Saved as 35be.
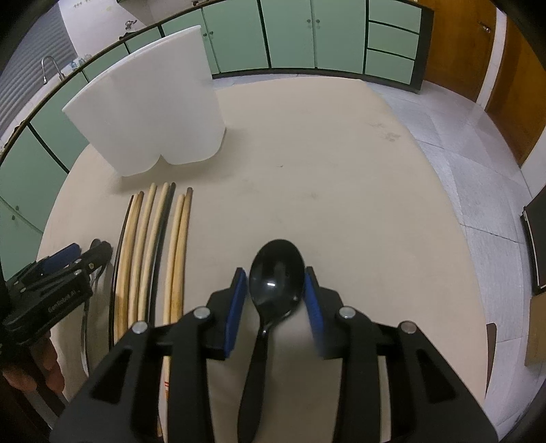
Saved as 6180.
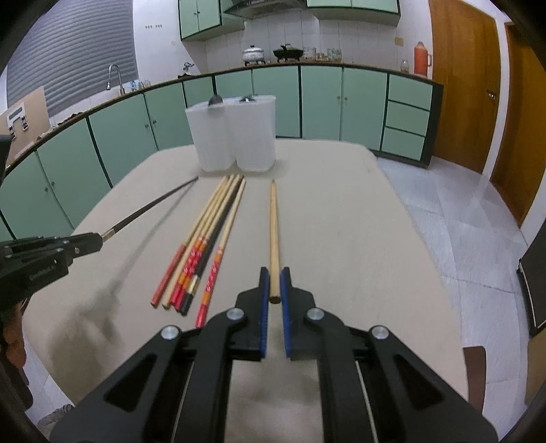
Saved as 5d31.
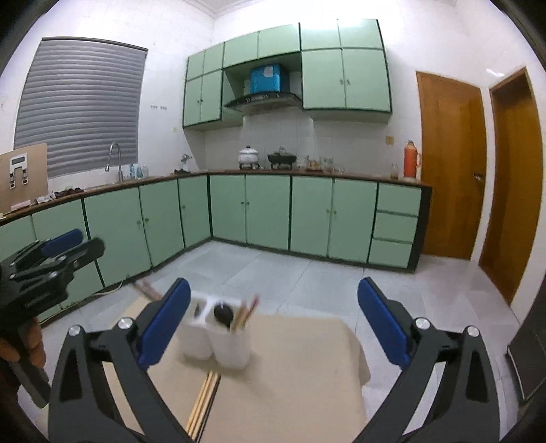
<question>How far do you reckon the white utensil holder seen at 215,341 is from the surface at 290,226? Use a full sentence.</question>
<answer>The distance from the white utensil holder seen at 215,341 to the surface at 290,226 is 160.8 centimetres.</answer>
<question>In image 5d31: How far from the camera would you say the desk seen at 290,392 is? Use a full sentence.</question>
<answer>The camera sees the desk seen at 290,392 at a depth of 27.1 centimetres.</answer>
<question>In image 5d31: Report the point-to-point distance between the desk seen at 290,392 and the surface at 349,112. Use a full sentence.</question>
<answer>Going straight from the desk seen at 290,392 to the surface at 349,112 covers 186.5 centimetres.</answer>
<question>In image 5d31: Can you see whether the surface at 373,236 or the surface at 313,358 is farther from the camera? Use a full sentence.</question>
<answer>Between the surface at 373,236 and the surface at 313,358, the greater distance from the camera belongs to the surface at 373,236.</answer>
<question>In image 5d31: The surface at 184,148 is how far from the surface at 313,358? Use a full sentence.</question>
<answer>The segment joining the surface at 313,358 and the surface at 184,148 has a length of 263.8 centimetres.</answer>
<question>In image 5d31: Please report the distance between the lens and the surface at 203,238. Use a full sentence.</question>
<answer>The surface at 203,238 lies at roughly 217.5 centimetres from the camera.</answer>
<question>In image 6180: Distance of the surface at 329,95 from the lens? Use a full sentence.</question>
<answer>In camera coordinates, the surface at 329,95 has a depth of 143.3 centimetres.</answer>
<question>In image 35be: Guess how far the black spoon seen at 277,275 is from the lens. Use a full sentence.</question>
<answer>The camera depth at the black spoon seen at 277,275 is 11.5 centimetres.</answer>
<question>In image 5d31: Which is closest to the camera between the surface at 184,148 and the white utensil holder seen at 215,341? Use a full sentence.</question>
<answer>Comparing the surface at 184,148 with the white utensil holder seen at 215,341, the nearer to the camera is the white utensil holder seen at 215,341.</answer>
